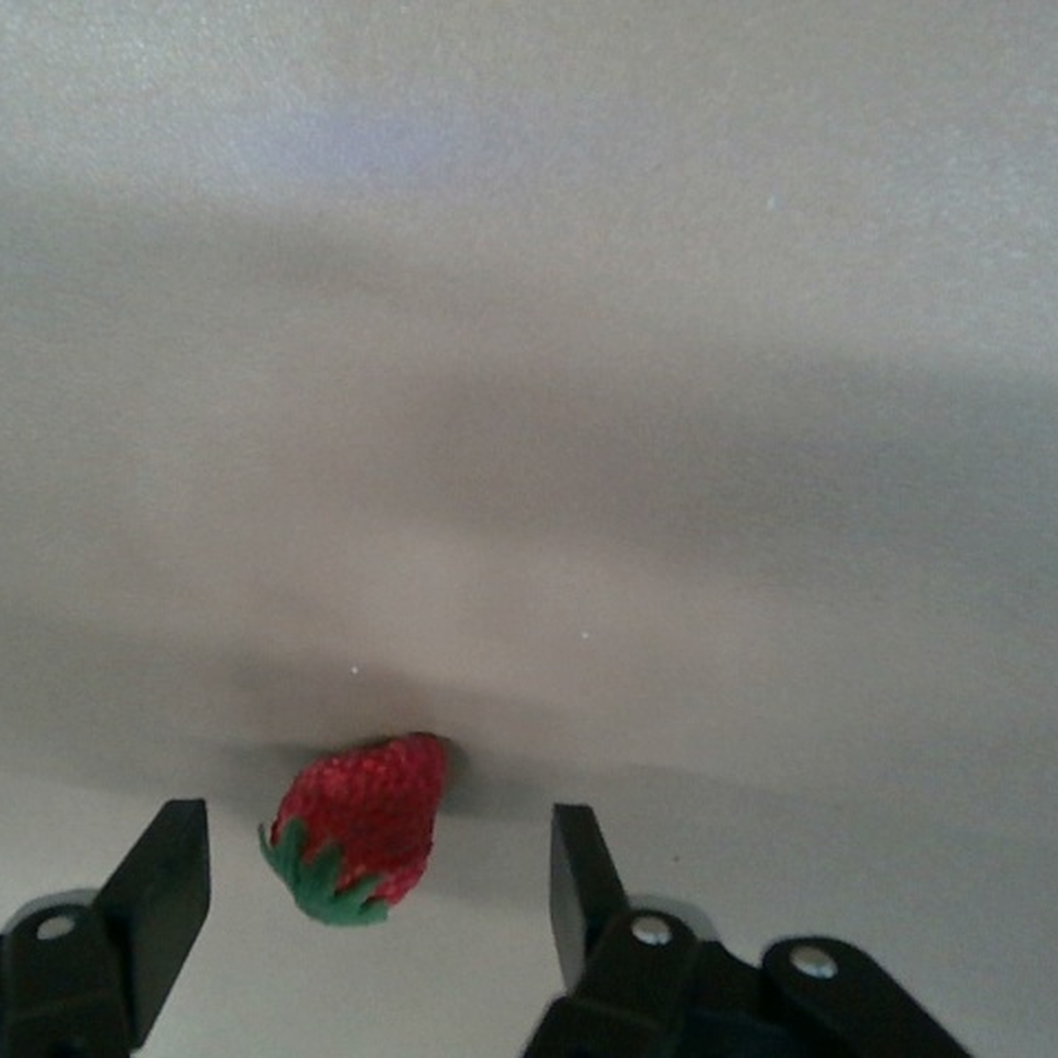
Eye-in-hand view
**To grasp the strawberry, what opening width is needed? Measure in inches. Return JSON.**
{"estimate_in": 1.2}

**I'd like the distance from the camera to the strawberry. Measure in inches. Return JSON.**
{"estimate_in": 6.2}

